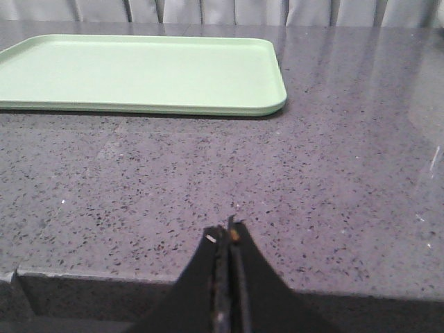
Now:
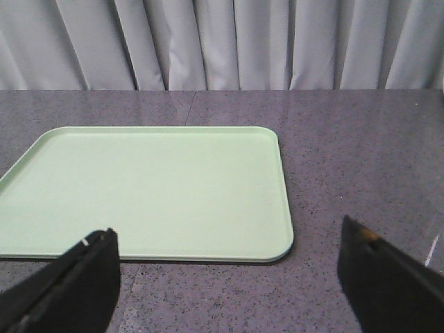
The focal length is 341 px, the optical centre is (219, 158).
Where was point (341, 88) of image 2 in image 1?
[337, 25]
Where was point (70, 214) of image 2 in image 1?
[54, 85]
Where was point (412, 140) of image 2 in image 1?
[408, 54]
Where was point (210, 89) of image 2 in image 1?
[205, 23]
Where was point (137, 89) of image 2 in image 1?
[131, 21]
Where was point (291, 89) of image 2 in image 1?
[287, 24]
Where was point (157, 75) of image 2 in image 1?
[152, 6]
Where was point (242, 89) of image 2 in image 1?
[238, 23]
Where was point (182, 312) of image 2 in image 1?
[168, 144]
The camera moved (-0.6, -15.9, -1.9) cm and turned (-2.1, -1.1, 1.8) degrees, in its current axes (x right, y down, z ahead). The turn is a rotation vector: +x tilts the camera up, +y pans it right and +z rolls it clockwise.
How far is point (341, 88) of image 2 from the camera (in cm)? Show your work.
In image 1: (337, 25)
Lens distortion: small
Without the rotation = (337, 25) rotated by (2.1, 1.1, -1.8) degrees = (342, 6)
Shift in y = 6 − 88 = -82 px
Pixels from centre = 6 − 158 = -152 px
Depth = (focal length × move down − pixels from centre × move ahead) / shift = (341 × (-15.9) − (-152) × (-1.9)) / (-82) = (-5421.9 − 288.8) / (-82) = -5710.7 / (-82) = 69.6 cm
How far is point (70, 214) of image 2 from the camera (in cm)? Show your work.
In image 1: (54, 85)
Lens distortion: small
Without the rotation = (54, 85) rotated by (2.1, 1.1, -1.8) degrees = (58, 78)
Shift in y = 78 − 214 = -136 px
Pixels from centre = 78 − 158 = -80 px
Depth = (focal length × move down − pixels from centre × move ahead) / shift = (341 × (-15.9) − (-80) × (-1.9)) / (-136) = (-5421.9 − 152) / (-136) = -5573.9 / (-136) = 41.0 cm
